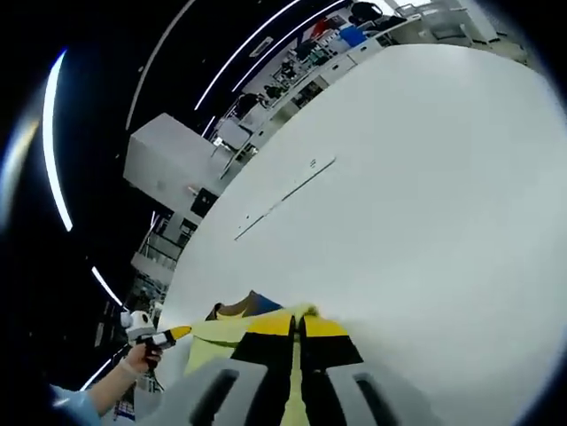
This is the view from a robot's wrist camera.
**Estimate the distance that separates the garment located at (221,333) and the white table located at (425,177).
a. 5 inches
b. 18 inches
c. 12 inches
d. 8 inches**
c

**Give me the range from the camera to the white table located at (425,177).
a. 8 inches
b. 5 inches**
b

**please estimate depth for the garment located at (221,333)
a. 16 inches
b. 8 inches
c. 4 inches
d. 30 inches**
b

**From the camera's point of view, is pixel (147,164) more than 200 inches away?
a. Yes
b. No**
b

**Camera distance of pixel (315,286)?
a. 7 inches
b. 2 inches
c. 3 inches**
a

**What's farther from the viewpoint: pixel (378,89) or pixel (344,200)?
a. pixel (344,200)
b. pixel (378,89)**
b

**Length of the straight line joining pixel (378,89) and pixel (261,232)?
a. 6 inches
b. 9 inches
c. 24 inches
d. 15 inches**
d

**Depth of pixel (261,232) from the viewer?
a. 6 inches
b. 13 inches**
b

